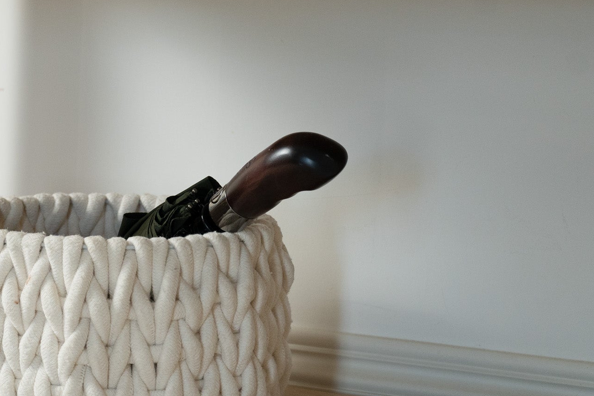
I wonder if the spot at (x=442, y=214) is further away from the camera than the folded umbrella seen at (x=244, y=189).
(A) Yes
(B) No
(A) Yes
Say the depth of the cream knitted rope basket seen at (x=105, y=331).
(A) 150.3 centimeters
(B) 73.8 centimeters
(A) 150.3 centimeters
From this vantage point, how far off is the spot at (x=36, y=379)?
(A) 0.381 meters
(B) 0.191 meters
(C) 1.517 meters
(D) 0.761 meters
(C) 1.517 meters
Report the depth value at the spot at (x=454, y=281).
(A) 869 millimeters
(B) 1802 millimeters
(B) 1802 millimeters
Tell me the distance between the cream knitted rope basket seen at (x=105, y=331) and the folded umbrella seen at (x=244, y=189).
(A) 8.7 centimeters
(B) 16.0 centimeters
(B) 16.0 centimeters
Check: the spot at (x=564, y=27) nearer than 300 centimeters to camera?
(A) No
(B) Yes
(B) Yes
